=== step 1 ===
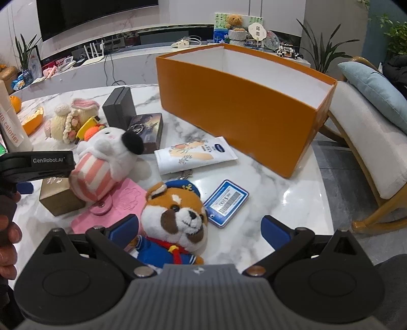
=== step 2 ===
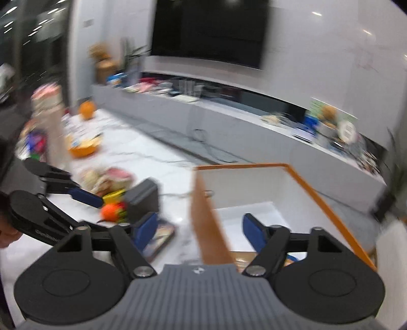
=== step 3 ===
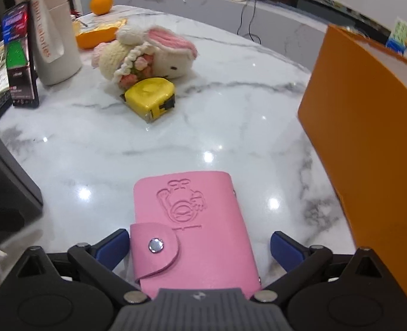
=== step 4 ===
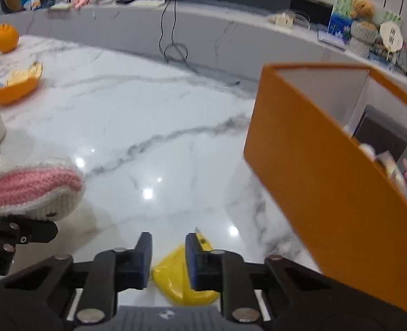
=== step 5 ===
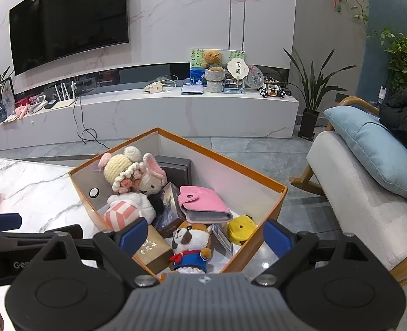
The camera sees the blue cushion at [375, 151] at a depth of 39.1 cm.
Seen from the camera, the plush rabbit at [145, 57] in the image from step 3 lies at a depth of 22.8 cm.
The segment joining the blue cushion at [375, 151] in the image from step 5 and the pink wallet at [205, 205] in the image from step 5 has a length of 45.6 cm.
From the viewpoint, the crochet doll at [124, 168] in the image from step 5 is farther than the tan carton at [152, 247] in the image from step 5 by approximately 5.3 cm.
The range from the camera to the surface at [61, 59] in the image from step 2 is 175.8 cm.
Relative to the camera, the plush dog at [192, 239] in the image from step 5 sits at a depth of 27.5 cm.
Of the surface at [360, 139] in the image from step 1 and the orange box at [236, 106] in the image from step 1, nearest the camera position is the orange box at [236, 106] in the image from step 1.
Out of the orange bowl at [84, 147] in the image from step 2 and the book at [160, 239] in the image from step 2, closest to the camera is the book.
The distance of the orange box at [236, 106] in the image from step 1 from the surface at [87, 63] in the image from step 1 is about 160.6 cm.
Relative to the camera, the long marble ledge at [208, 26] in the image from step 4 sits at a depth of 123.0 cm.
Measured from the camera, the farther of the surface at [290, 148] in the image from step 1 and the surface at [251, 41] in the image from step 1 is the surface at [251, 41] in the image from step 1.
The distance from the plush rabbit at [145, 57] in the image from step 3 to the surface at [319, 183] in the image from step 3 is 22.7 cm.
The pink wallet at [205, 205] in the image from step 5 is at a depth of 31.7 cm.
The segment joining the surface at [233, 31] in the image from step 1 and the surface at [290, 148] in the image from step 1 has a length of 135.0 cm.
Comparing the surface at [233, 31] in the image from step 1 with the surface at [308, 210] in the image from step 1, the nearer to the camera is the surface at [308, 210] in the image from step 1.
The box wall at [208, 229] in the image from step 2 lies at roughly 25.6 cm from the camera.
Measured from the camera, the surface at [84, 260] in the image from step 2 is 5.5 cm away.
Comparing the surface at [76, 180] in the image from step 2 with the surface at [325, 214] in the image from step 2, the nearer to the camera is the surface at [325, 214] in the image from step 2.
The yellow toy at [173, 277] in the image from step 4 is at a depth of 17.3 cm.
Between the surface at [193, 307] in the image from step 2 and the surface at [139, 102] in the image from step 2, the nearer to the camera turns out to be the surface at [193, 307] in the image from step 2.
